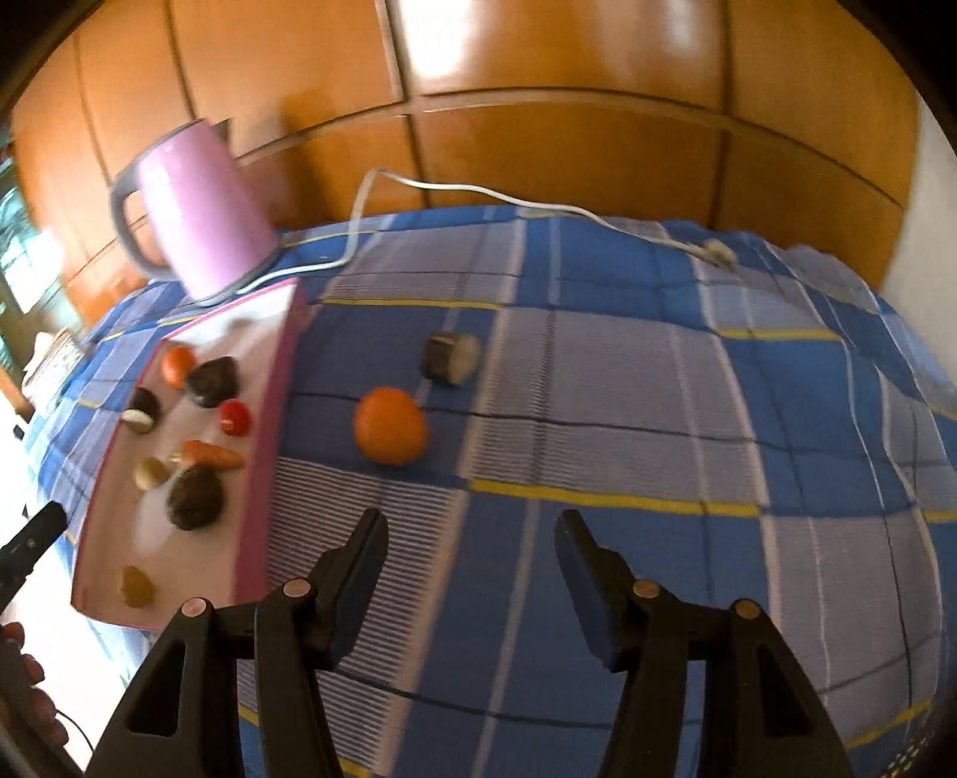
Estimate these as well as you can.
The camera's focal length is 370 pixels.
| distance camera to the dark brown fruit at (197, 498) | 16 centimetres |
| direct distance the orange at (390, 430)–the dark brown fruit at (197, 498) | 12 centimetres |
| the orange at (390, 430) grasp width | 4 centimetres |
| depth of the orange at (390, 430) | 17 centimetres |
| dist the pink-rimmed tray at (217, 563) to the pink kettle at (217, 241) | 36 centimetres |
